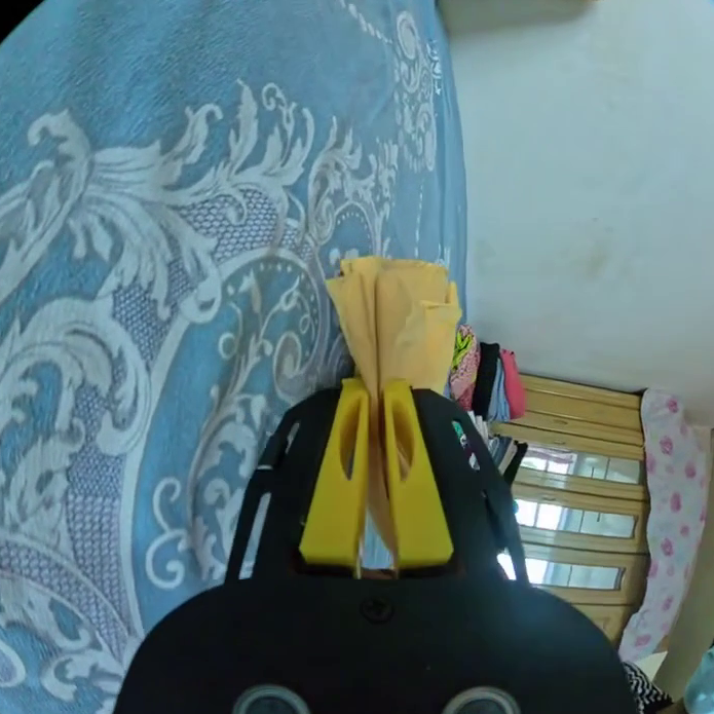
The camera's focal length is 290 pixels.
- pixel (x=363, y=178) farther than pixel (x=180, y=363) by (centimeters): 12
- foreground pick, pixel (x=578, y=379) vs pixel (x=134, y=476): pixel (x=134, y=476)
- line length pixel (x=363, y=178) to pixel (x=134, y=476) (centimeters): 24
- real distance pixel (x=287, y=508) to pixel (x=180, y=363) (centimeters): 7
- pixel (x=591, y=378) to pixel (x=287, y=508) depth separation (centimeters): 156
